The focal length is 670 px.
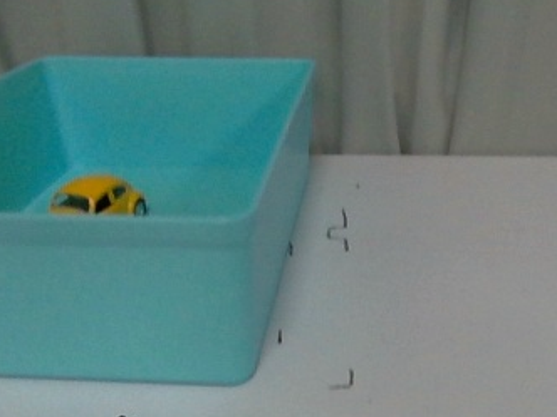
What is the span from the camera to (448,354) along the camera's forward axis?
39.5 cm

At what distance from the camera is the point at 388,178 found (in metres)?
0.626

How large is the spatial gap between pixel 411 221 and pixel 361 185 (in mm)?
81

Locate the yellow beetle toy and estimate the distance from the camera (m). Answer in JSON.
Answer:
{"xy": [98, 195], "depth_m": 0.540}

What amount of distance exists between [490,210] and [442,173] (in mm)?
81

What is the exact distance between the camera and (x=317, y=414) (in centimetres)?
35.1

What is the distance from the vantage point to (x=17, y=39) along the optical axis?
635mm

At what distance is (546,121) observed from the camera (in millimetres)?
608

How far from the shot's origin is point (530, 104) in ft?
1.976

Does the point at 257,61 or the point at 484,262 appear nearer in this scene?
the point at 484,262

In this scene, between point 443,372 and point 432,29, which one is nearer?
point 443,372

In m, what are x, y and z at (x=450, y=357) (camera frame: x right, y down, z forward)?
(0.104, 0.090, 0.392)

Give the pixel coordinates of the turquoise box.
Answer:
[57, 288]

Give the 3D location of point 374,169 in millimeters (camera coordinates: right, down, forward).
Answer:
(93, -36, 643)

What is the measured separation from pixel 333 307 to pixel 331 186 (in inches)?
7.66

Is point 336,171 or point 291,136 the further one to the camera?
point 336,171

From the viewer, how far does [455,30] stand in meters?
0.588

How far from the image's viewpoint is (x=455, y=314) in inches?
17.07

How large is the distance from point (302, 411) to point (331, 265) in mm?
155
